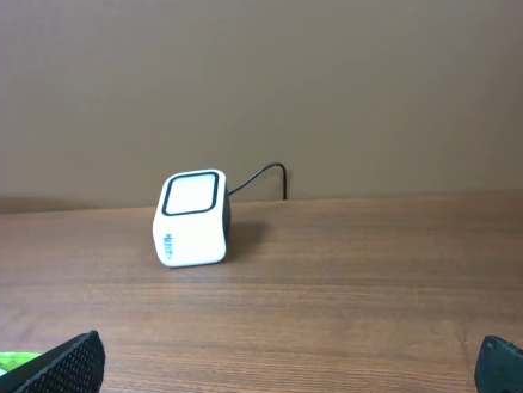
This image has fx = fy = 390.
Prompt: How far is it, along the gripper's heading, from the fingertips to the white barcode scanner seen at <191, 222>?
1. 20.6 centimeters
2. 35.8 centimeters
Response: 2.

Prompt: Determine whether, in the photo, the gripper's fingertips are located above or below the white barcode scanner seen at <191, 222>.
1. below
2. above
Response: 1.

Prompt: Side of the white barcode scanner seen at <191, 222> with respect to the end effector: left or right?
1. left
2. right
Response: 1.

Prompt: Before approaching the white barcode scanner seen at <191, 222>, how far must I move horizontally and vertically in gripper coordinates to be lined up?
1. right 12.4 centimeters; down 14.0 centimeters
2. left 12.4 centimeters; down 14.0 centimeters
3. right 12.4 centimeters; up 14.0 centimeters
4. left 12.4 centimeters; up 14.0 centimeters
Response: 2.

